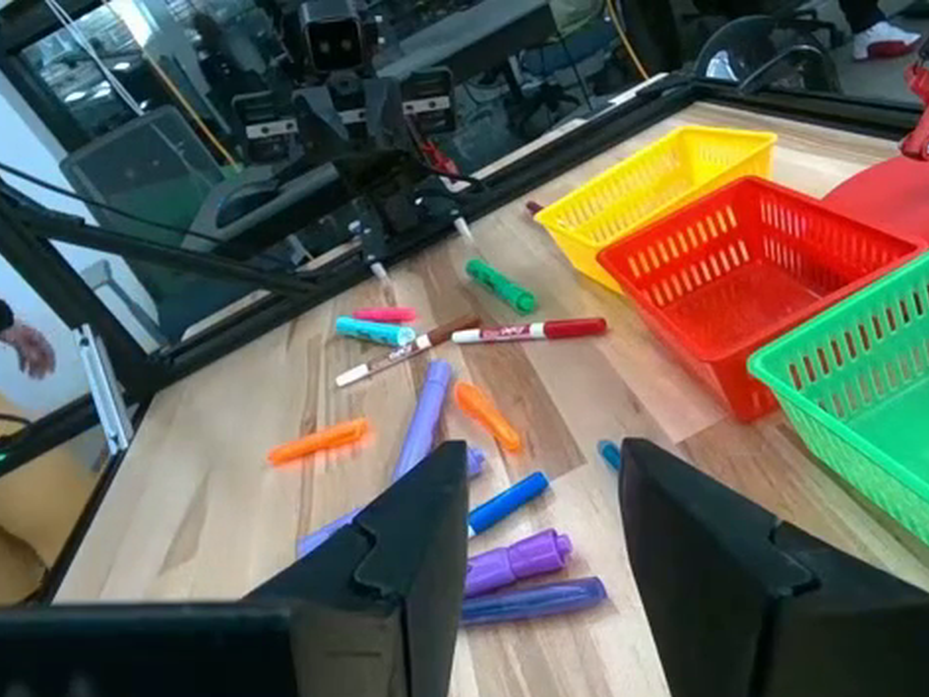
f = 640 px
**Question:** 0.074 m forward along the gripper axis — would that still leave it short of the thick purple marker at 532,558? (Y/N)
**Answer:** Y

**Question:** On the wrist camera, does the arm need to shift up or down to be pointed dead at the thick purple marker at 532,558?
**Answer:** Down

